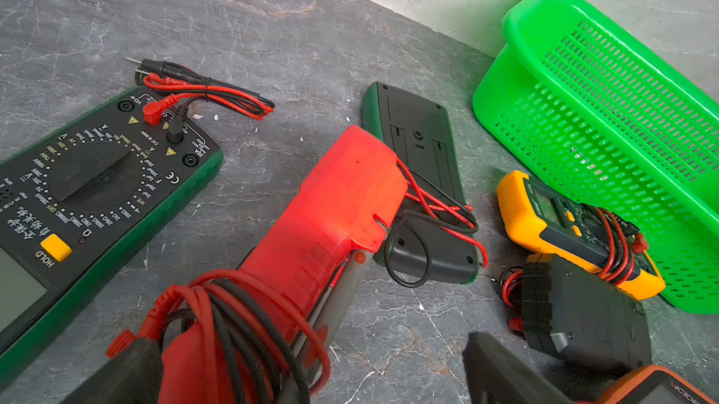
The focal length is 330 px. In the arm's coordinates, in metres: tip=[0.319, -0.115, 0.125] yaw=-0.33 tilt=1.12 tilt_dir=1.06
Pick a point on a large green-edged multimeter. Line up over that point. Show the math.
Large green-edged multimeter: at (23, 238)
Where the gripper would land: (282, 371)
Error right in the image ~ -0.119 m
Error up in the image ~ 0.054 m
Image right, in the arm's axes = (cos(yaw), sin(yaw)) = (cos(-0.33), sin(-0.33)) = (0.946, -0.324)
Image up, in the arm's axes = (-sin(yaw), cos(yaw)) = (0.324, 0.946)
Move = error right * image right + error up * image up = -0.119 * (0.946, -0.324) + 0.054 * (0.324, 0.946) = (-0.095, 0.090) m
Goal = tip + move = (0.319, -0.115) + (-0.095, 0.090) = (0.224, -0.025) m
Length of the move = sqrt((-0.095)**2 + 0.090**2) = 0.131 m
Lined up before moving (within 0.02 m)? 0.131 >= 0.02, so no
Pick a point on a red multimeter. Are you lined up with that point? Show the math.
Red multimeter: at (332, 218)
Where the gripper would land: (282, 371)
Error right in the image ~ 0.021 m
Error up in the image ~ 0.061 m
Image right, in the arm's axes = (cos(yaw), sin(yaw)) = (cos(-0.33), sin(-0.33)) = (0.946, -0.324)
Image up, in the arm's axes = (-sin(yaw), cos(yaw)) = (0.324, 0.946)
Move = error right * image right + error up * image up = 0.021 * (0.946, -0.324) + 0.061 * (0.324, 0.946) = (0.040, 0.051) m
Goal = tip + move = (0.319, -0.115) + (0.040, 0.051) = (0.359, -0.064) m
Length of the move = sqrt(0.040**2 + 0.051**2) = 0.065 m
Lined up (within 0.02 m)? 0.065 >= 0.02, so no
